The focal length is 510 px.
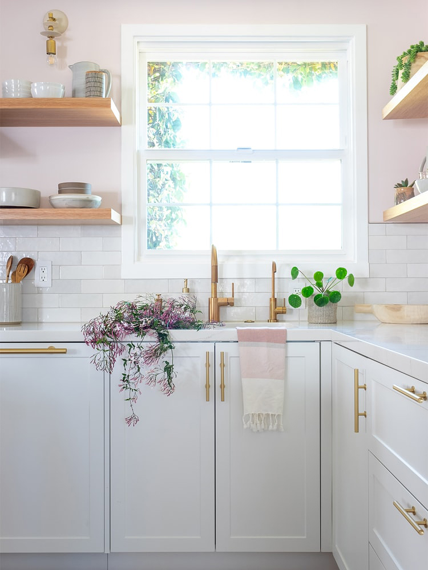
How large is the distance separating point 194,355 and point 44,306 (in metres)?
1.07

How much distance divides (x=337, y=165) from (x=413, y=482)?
2.07m

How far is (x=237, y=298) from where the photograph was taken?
2854 millimetres

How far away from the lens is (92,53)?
2852 mm

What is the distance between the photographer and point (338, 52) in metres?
2.93

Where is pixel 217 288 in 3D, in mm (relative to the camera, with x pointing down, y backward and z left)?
(21, -2852, -21)

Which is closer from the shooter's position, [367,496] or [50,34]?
[367,496]

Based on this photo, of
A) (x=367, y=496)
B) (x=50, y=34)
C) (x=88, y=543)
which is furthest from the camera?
(x=50, y=34)

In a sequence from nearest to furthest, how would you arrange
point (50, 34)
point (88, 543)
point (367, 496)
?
point (367, 496) < point (88, 543) < point (50, 34)

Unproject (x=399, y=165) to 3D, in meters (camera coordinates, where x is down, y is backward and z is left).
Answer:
(-0.67, -2.85, -1.03)

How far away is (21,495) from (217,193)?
1.84 metres

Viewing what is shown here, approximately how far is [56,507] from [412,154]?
254cm

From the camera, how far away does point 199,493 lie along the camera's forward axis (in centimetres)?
221

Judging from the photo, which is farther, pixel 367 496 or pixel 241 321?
pixel 241 321

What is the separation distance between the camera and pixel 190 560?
228 centimetres

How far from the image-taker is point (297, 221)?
2965 millimetres

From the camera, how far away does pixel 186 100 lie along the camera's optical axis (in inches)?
117

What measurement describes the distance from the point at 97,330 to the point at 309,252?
4.38 ft

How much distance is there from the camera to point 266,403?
2188 mm

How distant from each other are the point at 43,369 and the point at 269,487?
110cm

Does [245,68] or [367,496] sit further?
[245,68]

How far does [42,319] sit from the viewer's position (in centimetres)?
283

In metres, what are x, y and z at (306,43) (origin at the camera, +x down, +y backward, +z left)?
(-1.37, -2.89, -0.52)
